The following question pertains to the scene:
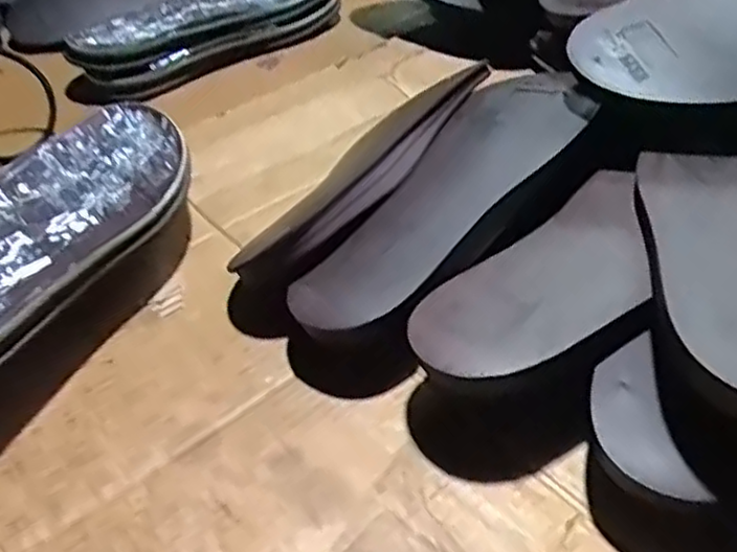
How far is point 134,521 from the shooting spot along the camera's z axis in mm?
379

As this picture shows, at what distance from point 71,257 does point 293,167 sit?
229 millimetres

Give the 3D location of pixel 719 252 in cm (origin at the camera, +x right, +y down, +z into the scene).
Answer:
(18.0, -1.2, 39.7)

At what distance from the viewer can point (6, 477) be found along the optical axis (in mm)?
401

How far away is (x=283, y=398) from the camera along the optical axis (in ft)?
1.43

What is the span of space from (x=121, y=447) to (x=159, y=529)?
57 mm

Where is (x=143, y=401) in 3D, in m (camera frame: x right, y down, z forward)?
(-0.125, 0.070, 0.431)

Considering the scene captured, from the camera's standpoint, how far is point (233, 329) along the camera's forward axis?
1.559 ft

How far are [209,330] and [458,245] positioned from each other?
163 millimetres

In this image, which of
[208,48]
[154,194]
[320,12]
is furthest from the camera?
[320,12]

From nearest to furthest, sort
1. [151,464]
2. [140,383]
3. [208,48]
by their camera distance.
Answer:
[151,464], [140,383], [208,48]

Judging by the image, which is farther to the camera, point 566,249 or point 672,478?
point 566,249

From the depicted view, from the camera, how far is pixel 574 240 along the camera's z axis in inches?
17.73

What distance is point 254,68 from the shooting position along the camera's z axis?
722 mm

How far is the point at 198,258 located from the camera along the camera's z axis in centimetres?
53.2

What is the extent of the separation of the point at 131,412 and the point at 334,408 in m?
0.11

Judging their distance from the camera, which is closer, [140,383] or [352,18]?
[140,383]

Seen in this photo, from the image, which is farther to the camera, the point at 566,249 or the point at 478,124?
the point at 478,124

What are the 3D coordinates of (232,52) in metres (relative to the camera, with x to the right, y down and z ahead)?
(-0.127, -0.210, 0.722)

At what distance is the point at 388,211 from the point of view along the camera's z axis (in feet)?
1.58

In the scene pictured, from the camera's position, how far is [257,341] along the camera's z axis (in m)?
0.46

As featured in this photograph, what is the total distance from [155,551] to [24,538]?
0.212 feet

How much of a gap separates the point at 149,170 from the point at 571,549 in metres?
0.35
